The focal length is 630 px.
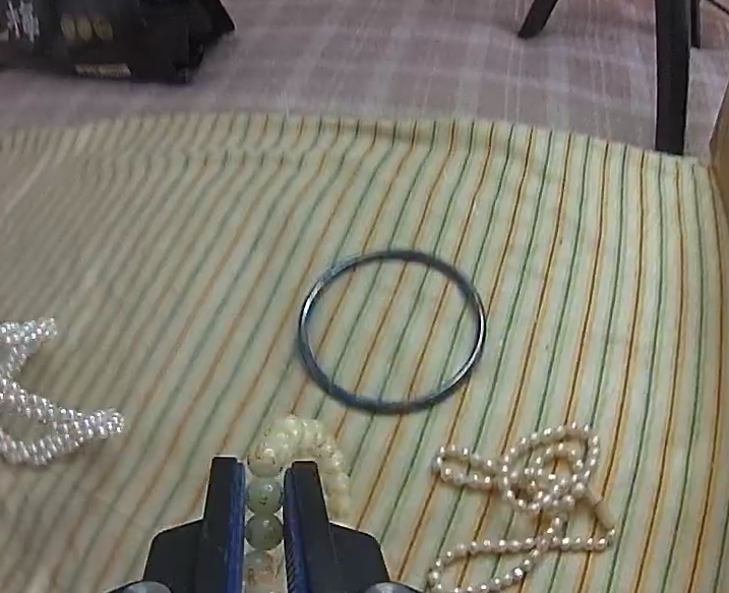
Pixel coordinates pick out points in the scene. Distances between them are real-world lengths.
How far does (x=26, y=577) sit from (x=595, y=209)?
0.27 m

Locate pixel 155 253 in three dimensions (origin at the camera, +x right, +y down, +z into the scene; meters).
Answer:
(-0.093, -0.019, 0.267)

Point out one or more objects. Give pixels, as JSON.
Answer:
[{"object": "pale bead bracelet", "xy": [263, 525]}, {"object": "white pearl rope", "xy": [3, 368]}]

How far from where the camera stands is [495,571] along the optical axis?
17.6 cm

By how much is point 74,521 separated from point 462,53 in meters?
0.31

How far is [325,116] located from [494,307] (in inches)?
5.57

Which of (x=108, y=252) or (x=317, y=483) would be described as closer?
(x=317, y=483)

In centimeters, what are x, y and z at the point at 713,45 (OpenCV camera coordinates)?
(23.3, -15.9, 33.7)

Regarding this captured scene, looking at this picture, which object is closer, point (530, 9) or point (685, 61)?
point (685, 61)

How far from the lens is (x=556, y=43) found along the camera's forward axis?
1.125 ft

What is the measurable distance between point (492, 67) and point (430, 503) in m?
0.24

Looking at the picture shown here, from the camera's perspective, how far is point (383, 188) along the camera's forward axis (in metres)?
0.27

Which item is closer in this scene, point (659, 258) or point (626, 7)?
point (659, 258)

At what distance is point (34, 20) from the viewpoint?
1.146 feet

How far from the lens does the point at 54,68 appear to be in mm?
379

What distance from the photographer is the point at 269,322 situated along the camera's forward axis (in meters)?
0.24

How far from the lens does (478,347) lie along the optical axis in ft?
0.72

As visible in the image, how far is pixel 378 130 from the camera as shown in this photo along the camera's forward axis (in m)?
0.30
